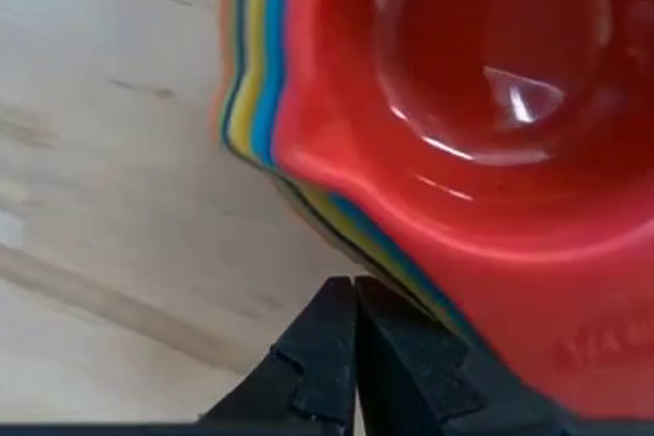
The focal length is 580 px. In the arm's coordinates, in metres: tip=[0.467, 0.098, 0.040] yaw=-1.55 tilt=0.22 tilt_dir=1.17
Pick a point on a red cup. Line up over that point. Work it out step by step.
Red cup: pixel (561, 94)
Going straight down, the gripper lands at: (377, 231)
Error right in the image: about 0.040 m
Error up in the image: about 0.036 m
Image right, in the arm's axes = (cos(yaw), sin(yaw)) = (cos(-1.55), sin(-1.55)) = (0.021, -1.000)
Image up, in the arm's axes = (-sin(yaw), cos(yaw)) = (1.000, 0.021)
Move = error right * image right + error up * image up = 0.040 * (0.021, -1.000) + 0.036 * (1.000, 0.021) = (0.037, -0.039) m
Target = tip + move = (0.467, 0.098) + (0.037, -0.039) = (0.504, 0.059) m
Length of the move = sqrt(0.037^2 + (-0.039)^2) = 0.054 m
Lined up before the move (within 0.02 m)? 0.054 >= 0.02, so no
